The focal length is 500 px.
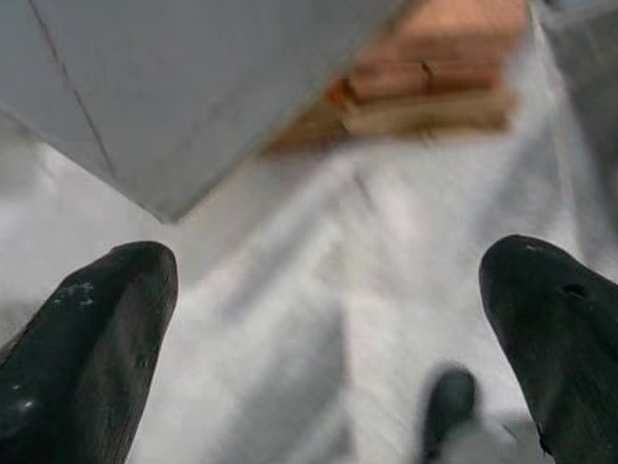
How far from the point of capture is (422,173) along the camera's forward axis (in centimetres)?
68.9

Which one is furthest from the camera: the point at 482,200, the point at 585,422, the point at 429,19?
the point at 482,200

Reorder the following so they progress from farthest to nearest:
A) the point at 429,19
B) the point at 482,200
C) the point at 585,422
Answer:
the point at 482,200, the point at 429,19, the point at 585,422

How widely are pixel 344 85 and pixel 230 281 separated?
0.993 feet

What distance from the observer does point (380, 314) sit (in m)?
0.649

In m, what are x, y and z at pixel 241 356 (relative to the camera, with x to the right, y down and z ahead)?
(-0.091, 0.167, 0.665)

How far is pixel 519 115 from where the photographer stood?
691mm

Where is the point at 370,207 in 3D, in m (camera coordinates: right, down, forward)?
(0.084, -0.032, 0.686)

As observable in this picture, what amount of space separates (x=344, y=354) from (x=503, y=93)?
0.388m

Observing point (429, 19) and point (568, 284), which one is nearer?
point (568, 284)

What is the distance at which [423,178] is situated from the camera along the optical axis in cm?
68.6

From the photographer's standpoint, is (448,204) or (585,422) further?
(448,204)

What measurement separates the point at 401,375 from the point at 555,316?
583mm

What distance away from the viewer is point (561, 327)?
2.91 inches

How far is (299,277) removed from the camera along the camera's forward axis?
2.224 ft

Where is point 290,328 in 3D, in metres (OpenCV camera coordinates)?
(-0.025, 0.130, 0.663)

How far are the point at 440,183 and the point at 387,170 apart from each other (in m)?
0.074

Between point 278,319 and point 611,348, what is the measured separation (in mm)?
618

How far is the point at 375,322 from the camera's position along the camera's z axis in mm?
648

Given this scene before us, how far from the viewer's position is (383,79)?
60.9cm

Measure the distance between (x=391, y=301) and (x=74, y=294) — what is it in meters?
0.602

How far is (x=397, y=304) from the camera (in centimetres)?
64.9

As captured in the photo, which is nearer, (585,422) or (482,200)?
(585,422)
